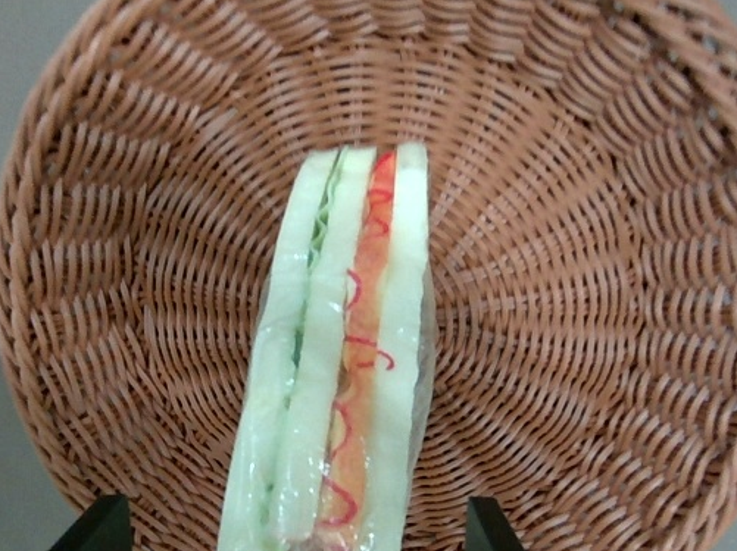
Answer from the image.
vertical offset of the basket at (x=577, y=227) from the tool axis in the gripper's frame? Give it in cm.
Answer:
7.9 centimetres up
to reach the basket at (x=577, y=227) do the jaws go right? (yes/no)
Answer:
Yes
By how much should the gripper move forward to bring its tips level with the basket at (x=577, y=227)? Give it in cm.
Answer:
7.4 centimetres
